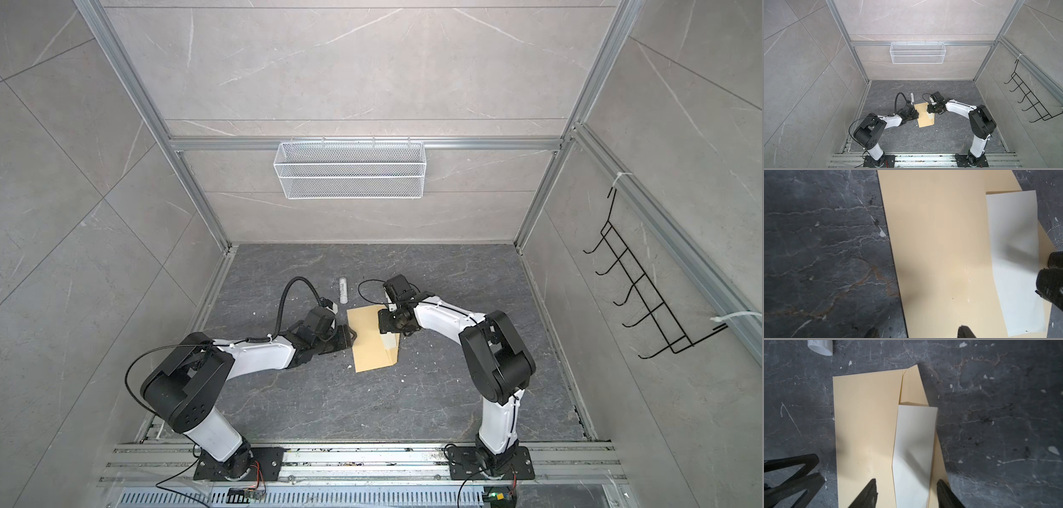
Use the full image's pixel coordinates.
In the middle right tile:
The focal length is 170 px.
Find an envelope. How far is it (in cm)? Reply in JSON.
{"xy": [933, 230], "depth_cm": 13.2}
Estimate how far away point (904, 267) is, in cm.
11.8
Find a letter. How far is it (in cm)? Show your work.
Pixel: (1016, 261)
Endpoints: (1011, 192), (1020, 334)
Apparent span = sqrt((1020 - 1011)**2 + (334 - 192)**2) = 142 px
Physical span ~ 13.6 cm
Distance from the camera = focal length * physical span / apparent span = 170 * 13.6 / 142 = 16.3 cm
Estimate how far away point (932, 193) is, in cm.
13.4
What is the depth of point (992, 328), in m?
0.16
